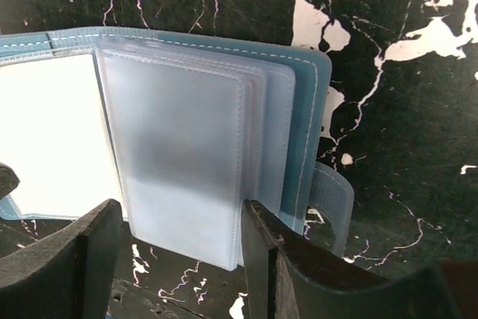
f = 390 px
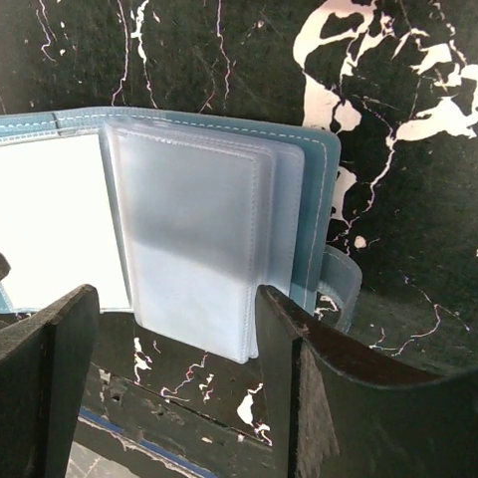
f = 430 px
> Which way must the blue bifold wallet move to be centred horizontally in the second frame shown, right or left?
Right
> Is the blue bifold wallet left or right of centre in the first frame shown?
Left
